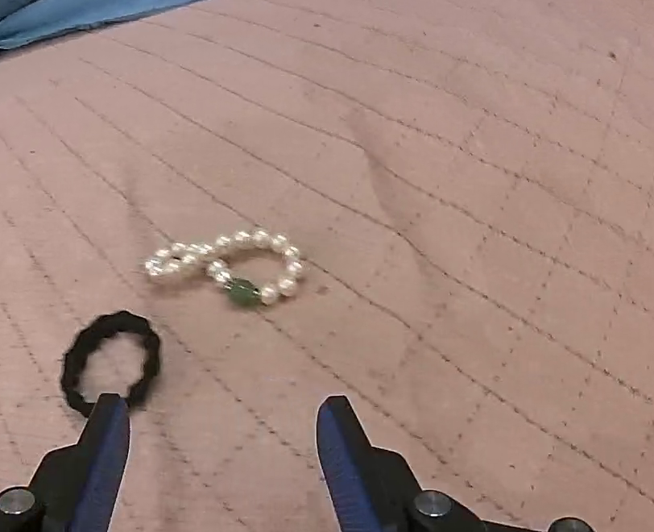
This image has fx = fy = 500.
1. What depth would a depth sensor at the camera report for the point at (529, 509) in millimeters? No need to be exact. Answer in a sentence.
It's roughly 152 mm from the lens.
2. What depth would a depth sensor at the camera report for the point at (377, 386) in millimeters? No need to be exact. Answer in a sentence.
It's roughly 189 mm from the lens.
3. What depth would a depth sensor at the camera report for the point at (75, 333) in millimeters? No need to be exact. Answer in a sentence.
It's roughly 225 mm from the lens.
